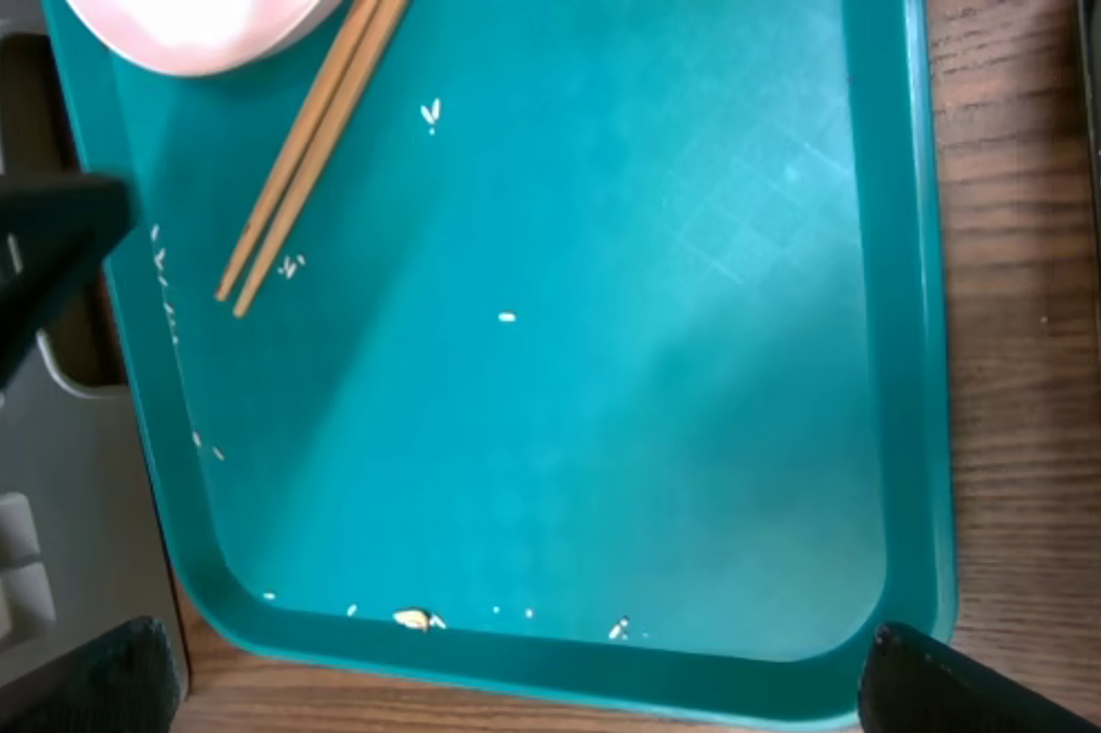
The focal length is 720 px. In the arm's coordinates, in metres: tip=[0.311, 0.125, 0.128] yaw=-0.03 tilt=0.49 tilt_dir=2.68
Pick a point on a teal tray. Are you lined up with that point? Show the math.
Teal tray: at (650, 455)
Going straight down, the gripper lands at: (712, 423)
Error right in the image: about -0.019 m
Error up in the image: about -0.013 m
Image right, in the arm's axes = (cos(yaw), sin(yaw)) = (cos(-0.03), sin(-0.03)) = (1.000, -0.030)
Image up, in the arm's axes = (-sin(yaw), cos(yaw)) = (0.030, 1.000)
Move = error right * image right + error up * image up = -0.019 * (1.000, -0.030) + (-0.013) * (0.030, 1.000) = (-0.019, -0.012) m
New position = tip + move = (0.311, 0.125) + (-0.019, -0.012) = (0.292, 0.113) m
Distance to move = sqrt((-0.019)^2 + (-0.012)^2) = 0.022 m
Lined up (within 0.02 m)? 0.022 >= 0.02, so no
